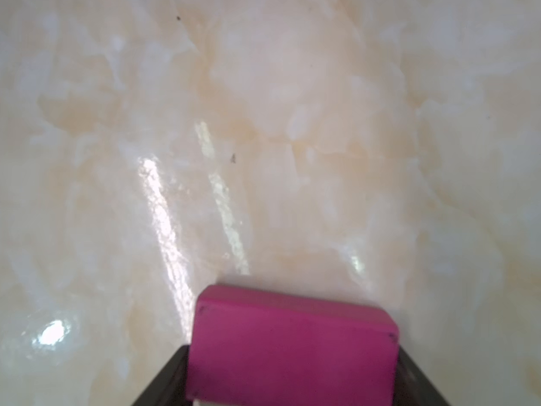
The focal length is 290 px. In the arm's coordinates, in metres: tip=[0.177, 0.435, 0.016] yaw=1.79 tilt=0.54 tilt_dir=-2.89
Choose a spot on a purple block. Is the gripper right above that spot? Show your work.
Purple block: at (284, 354)
Going straight down, the gripper lands at: (289, 364)
Error right in the image ≈ -0.001 m
Error up in the image ≈ 0.008 m
Image right, in the arm's axes = (cos(yaw), sin(yaw)) = (cos(1.79), sin(1.79)) = (-0.217, 0.976)
Image up, in the arm's axes = (-sin(yaw), cos(yaw)) = (-0.976, -0.217)
Move = error right × image right + error up × image up = -0.001 × (-0.217, 0.976) + 0.008 × (-0.976, -0.217) = (-0.008, -0.003) m
Goal = tip + move = (0.177, 0.435) + (-0.008, -0.003) = (0.169, 0.432) m
Length of the move = √((-0.008)² + (-0.003)²) = 0.009 m
Lined up (within 0.02 m)? 0.009 < 0.02, so yes
